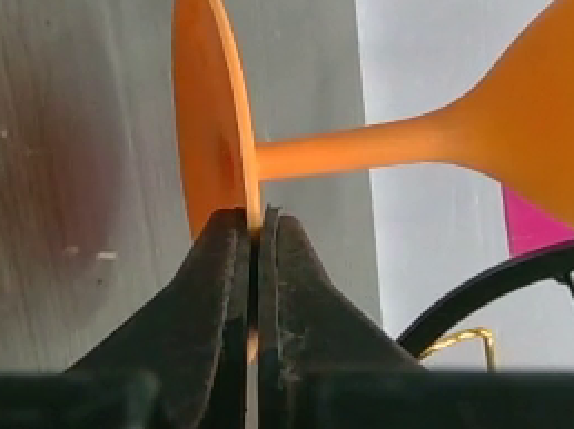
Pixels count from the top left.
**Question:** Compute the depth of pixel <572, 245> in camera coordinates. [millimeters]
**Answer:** 347

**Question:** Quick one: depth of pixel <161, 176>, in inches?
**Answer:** 9.3

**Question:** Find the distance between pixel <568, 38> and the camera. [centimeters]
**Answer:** 17.6

